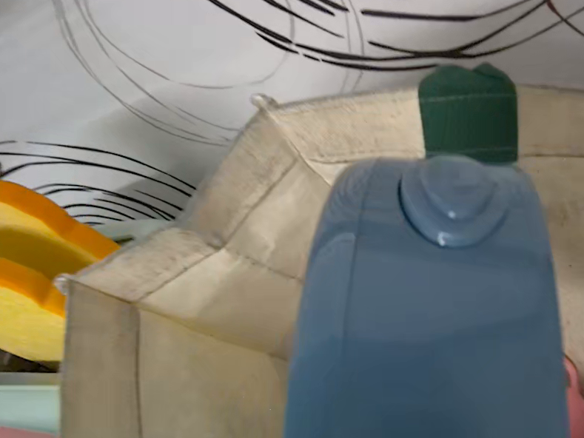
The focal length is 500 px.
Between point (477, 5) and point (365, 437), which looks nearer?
point (365, 437)

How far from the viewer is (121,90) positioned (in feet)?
1.412

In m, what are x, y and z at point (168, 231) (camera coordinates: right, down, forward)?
(-0.049, 0.006, 0.232)

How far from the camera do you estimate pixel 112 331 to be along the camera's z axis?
0.795 ft

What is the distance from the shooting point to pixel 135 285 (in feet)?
0.808

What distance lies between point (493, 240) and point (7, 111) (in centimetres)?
47.2

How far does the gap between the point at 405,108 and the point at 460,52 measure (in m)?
0.177

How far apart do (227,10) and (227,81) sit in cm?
5.8

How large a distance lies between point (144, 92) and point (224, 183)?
0.721 ft

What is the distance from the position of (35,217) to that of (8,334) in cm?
8.3

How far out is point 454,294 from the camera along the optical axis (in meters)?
0.069

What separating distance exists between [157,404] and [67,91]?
0.279 metres

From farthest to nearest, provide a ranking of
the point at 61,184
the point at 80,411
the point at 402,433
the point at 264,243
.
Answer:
the point at 61,184 > the point at 264,243 > the point at 80,411 > the point at 402,433

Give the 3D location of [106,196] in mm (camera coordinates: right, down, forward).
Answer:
(-172, -16, 553)

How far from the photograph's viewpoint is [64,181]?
0.540 metres

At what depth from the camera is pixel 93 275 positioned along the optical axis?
0.781ft

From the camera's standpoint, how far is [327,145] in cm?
22.6

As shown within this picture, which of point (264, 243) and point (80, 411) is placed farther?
point (264, 243)

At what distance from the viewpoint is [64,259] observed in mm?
324

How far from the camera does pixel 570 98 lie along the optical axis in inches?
6.43

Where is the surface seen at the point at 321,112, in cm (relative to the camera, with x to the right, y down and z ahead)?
(1.4, -4.0, 21.5)

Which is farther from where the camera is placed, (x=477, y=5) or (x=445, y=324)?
(x=477, y=5)

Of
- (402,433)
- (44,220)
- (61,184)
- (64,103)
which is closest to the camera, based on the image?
(402,433)
